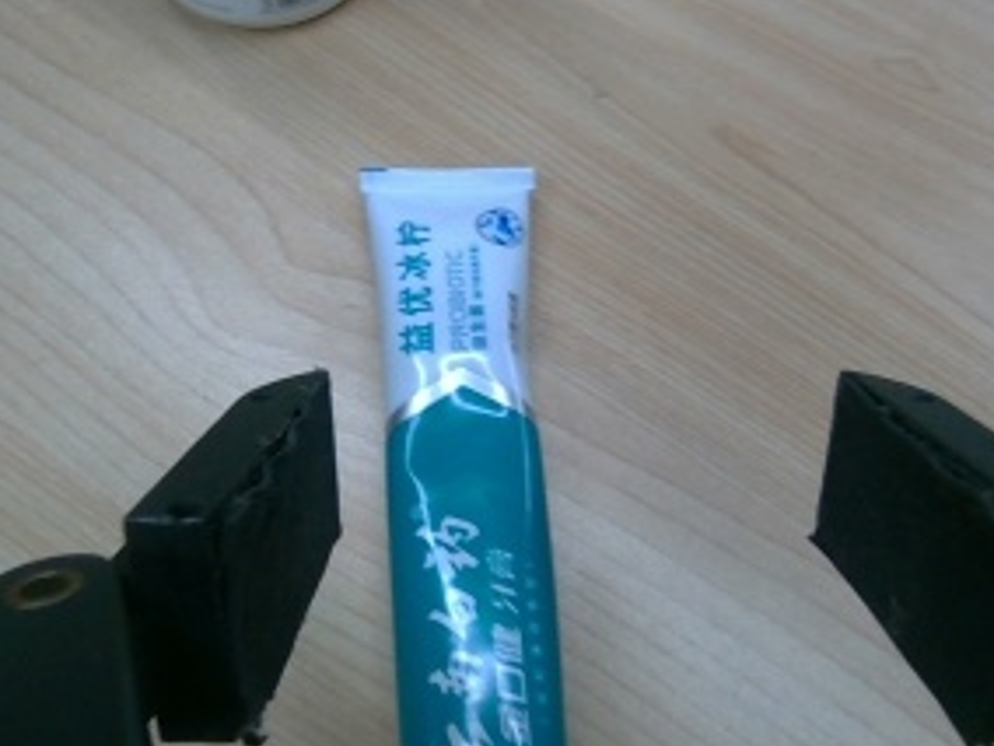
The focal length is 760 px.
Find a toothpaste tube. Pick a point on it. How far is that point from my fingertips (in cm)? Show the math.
Where the fingertips would meet: at (576, 429), depth ≈ 11.2 cm
Toothpaste tube: at (449, 215), depth ≈ 19.2 cm
Ahead = object depth - fingertip depth = 19.2 - 11.2 = 8.0 cm
Right of the fingertips ≈ -2.5 cm
Down from the fingertips ≈ -4.8 cm
Distance = √(ahead² + right² + down²) = √(8.0² + (-2.5)² + (-4.8)²) = 9.7 cm
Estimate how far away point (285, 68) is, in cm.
22.2
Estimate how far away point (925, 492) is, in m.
0.078
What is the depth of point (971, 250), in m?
0.216
